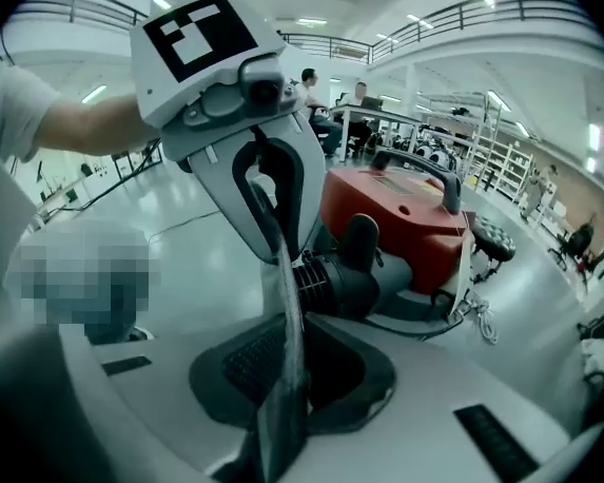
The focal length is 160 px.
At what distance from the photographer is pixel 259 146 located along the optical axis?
12.6 cm

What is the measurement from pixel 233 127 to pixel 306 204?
92 mm

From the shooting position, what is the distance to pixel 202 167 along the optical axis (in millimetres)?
110

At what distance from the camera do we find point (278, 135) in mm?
120

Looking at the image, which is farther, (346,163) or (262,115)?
(346,163)

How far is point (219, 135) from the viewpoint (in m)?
0.109

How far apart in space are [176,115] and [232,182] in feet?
0.287

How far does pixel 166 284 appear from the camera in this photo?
51.6cm

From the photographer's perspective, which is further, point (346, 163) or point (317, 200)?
point (346, 163)

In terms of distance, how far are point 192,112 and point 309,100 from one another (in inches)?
85.53

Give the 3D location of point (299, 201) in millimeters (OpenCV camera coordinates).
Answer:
(-2, -33, 131)

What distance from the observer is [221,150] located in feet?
0.366

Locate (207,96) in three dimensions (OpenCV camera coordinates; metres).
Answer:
(-0.081, -0.125, 0.094)

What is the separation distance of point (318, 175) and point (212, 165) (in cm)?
9.1

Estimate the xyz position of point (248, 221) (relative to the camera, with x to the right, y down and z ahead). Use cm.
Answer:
(-4.3, -1.5, 12.3)

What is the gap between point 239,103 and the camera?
0.102 m

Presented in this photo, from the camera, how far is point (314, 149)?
128 mm

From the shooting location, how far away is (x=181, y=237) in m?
0.719

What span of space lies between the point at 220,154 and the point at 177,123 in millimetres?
55

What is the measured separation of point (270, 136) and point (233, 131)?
1.26 inches
